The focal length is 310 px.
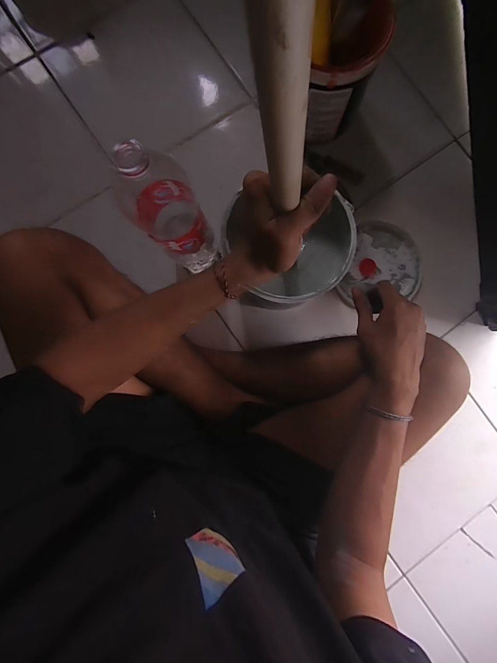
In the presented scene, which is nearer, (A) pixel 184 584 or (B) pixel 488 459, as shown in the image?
(A) pixel 184 584

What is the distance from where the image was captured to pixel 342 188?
56.1 centimetres

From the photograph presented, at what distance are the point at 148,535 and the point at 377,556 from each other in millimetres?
257

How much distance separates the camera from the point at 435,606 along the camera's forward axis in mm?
563

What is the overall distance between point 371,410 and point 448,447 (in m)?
0.31

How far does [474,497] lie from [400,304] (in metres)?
0.45

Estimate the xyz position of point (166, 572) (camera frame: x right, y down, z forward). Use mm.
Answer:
(-57, 172, 246)

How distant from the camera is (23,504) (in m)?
0.24

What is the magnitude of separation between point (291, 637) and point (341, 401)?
236mm

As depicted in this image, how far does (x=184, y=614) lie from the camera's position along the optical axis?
0.731ft

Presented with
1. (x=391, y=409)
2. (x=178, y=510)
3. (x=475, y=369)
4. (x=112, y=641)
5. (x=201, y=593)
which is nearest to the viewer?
(x=112, y=641)

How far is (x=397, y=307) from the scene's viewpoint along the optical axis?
1.188 feet

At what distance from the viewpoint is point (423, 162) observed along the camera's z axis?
55.9 centimetres

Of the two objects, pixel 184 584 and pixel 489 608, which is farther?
pixel 489 608

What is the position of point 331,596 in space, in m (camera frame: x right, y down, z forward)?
(0.086, 0.260, 0.324)

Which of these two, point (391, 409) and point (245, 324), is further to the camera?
point (245, 324)

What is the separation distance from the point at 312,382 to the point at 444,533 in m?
0.41

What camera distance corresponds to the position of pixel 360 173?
0.57 m

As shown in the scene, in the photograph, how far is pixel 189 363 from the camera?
0.49 m

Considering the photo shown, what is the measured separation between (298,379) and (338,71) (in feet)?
1.44

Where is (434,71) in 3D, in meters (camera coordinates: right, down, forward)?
(0.394, -0.551, 0.583)

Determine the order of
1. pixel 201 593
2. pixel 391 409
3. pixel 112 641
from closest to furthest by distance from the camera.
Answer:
pixel 112 641 < pixel 201 593 < pixel 391 409

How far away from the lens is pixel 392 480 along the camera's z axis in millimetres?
365
